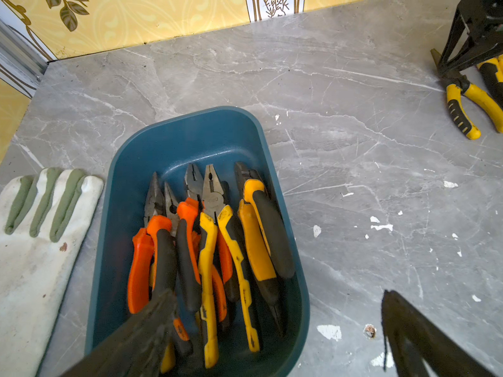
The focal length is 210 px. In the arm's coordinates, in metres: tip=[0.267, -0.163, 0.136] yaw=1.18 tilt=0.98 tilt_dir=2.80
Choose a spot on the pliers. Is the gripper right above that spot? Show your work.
Pliers: at (456, 83)
Spot straight below the gripper: (283, 303)
Offset right in the picture ~ 0.248 m
Offset up in the picture ~ 0.255 m
Picture right, in the arm's axes = (cos(yaw), sin(yaw)) = (cos(1.18), sin(1.18)) = (0.381, 0.925)
Picture up, in the arm's axes = (-sin(yaw), cos(yaw)) = (-0.925, 0.381)
Move = offset right * picture right + offset up * picture up = 0.248 * (0.381, 0.925) + 0.255 * (-0.925, 0.381) = (-0.141, 0.327) m
Target = tip + move = (0.267, -0.163) + (-0.141, 0.327) = (0.126, 0.164) m
Length of the move = sqrt((-0.141)**2 + 0.327**2) = 0.356 m
Lined up (within 0.02 m)? 0.356 >= 0.02, so no
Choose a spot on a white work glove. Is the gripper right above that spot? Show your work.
White work glove: at (26, 250)
Spot straight below the gripper: (283, 303)
Offset right in the picture ~ -0.300 m
Offset up in the picture ~ 0.052 m
Picture right, in the arm's axes = (cos(yaw), sin(yaw)) = (cos(1.18), sin(1.18)) = (0.381, 0.925)
Picture up, in the arm's axes = (-sin(yaw), cos(yaw)) = (-0.925, 0.381)
Move = offset right * picture right + offset up * picture up = -0.300 * (0.381, 0.925) + 0.052 * (-0.925, 0.381) = (-0.162, -0.258) m
Target = tip + move = (0.267, -0.163) + (-0.162, -0.258) = (0.105, -0.421) m
Length of the move = sqrt((-0.162)**2 + (-0.258)**2) = 0.305 m
Lined up (within 0.02 m)? 0.305 >= 0.02, so no
